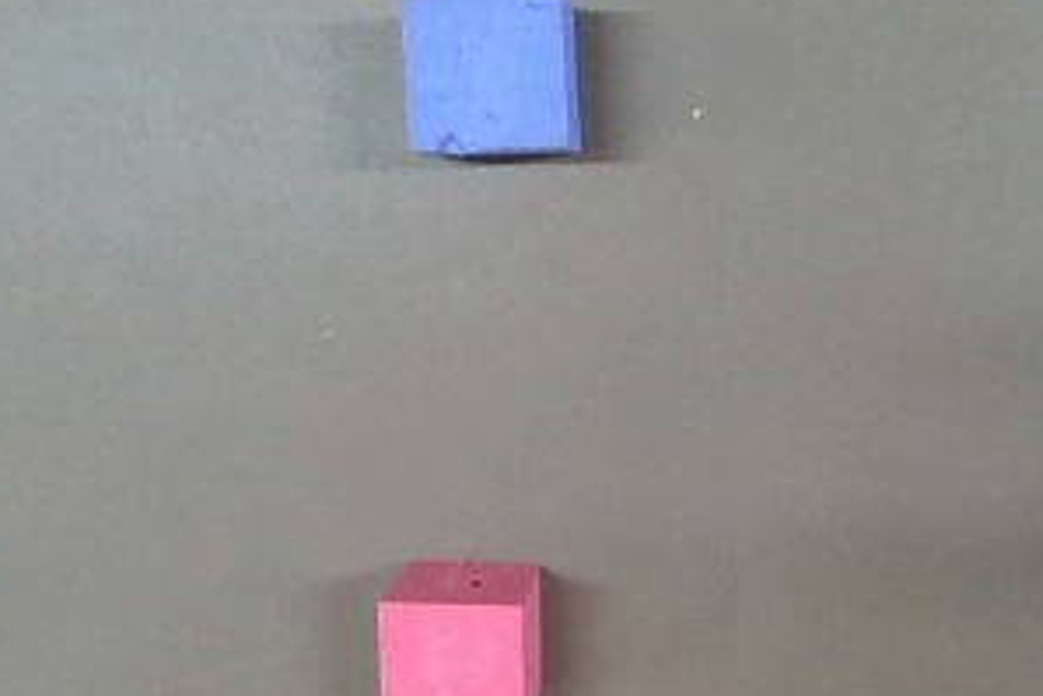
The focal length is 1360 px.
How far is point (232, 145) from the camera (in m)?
0.572
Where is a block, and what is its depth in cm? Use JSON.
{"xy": [460, 620], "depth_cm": 55.1}
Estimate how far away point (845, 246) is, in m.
0.571
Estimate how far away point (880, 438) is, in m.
0.587
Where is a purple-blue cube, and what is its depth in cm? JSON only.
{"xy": [491, 61], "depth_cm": 50.6}
